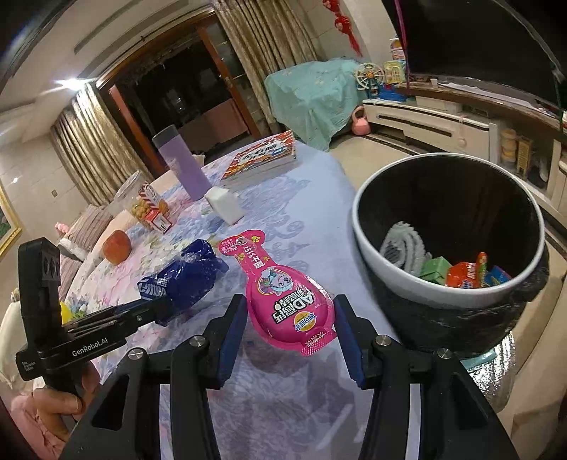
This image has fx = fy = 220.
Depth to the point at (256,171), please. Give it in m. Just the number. 0.394
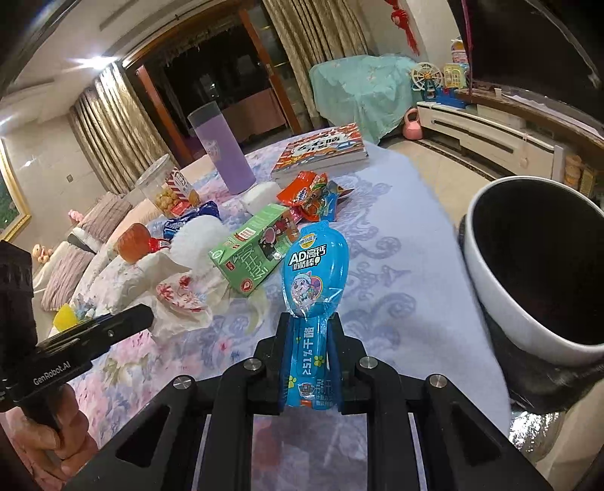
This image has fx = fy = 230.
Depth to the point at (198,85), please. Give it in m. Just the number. 2.456
